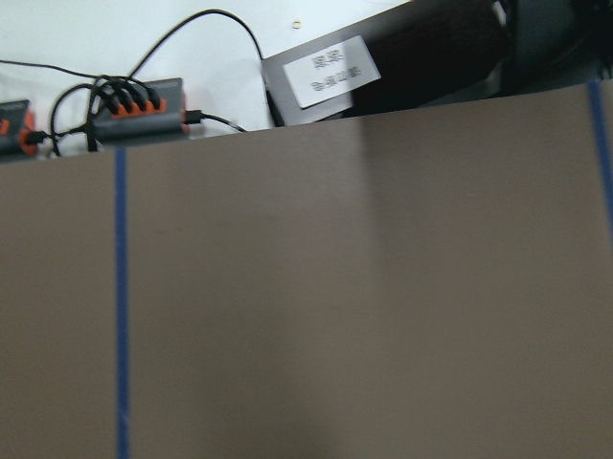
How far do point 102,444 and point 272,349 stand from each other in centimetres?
15.0

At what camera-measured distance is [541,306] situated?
0.342 metres

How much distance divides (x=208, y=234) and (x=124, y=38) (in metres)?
0.295

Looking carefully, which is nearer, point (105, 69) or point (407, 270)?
point (407, 270)

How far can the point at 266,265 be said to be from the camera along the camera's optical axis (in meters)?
0.359

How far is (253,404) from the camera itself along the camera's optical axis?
1.119 ft

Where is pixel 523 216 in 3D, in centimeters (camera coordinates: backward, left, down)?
(-35.4, -17.3, -0.9)

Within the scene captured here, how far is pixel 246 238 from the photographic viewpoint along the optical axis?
1.194ft

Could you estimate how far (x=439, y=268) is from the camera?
1.151 ft

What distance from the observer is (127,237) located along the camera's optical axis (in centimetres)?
37.0

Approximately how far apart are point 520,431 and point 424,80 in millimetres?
318

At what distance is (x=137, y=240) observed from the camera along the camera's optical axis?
0.369 metres

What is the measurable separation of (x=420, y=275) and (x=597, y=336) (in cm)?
13.9

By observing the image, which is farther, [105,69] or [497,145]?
[105,69]

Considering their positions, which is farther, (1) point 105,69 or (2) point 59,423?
(1) point 105,69

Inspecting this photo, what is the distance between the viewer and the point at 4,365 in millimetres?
357

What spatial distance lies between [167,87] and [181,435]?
0.337 m

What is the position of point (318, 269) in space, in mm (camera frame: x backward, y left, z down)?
(-356, -9, 33)

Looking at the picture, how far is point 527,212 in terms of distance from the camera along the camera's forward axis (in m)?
0.355

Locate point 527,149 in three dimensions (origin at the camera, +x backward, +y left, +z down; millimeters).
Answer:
(-363, -180, -64)

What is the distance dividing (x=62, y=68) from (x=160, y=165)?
234 millimetres
